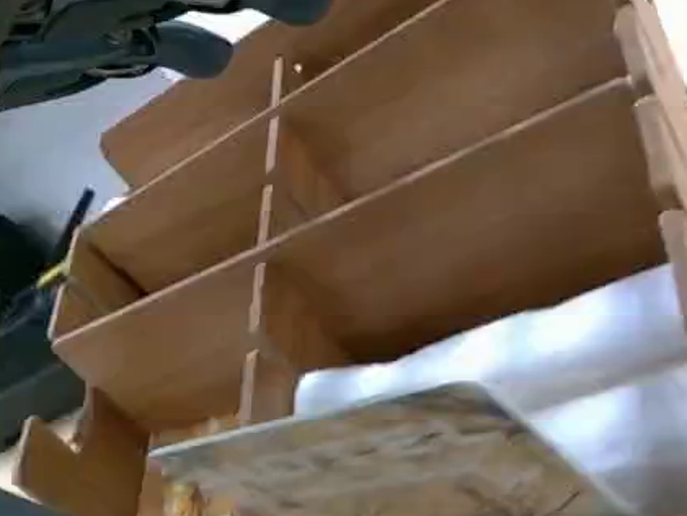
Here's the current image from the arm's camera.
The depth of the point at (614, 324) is 5.2 in.
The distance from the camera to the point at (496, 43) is 7.1 in.
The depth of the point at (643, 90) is 5.3 in.
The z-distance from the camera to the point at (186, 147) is 9.7 in.
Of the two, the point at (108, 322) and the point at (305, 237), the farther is the point at (108, 322).
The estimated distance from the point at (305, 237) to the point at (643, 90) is 3.1 in.
